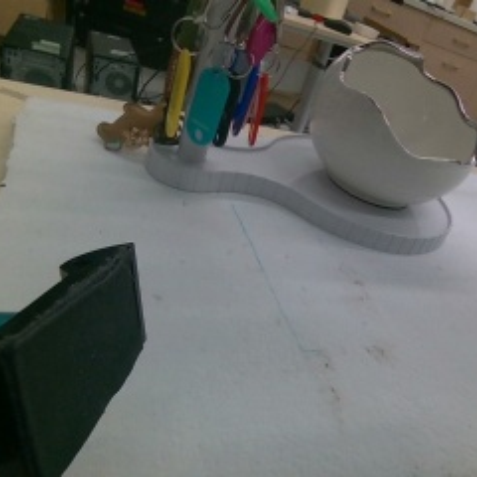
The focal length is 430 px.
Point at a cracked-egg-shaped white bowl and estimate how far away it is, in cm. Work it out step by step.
Pixel: (396, 163)
Endpoints: (328, 67), (446, 192)
Apparent size = sqrt((446 - 328)**2 + (192 - 67)**2) = 172 px
Real size ~ 12.4 cm
Depth = focal length * real size / apparent size = 430 * 12.4 / 172 = 31.0 cm
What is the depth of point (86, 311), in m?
0.068
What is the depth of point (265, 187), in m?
0.314
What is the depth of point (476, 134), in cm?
33.9
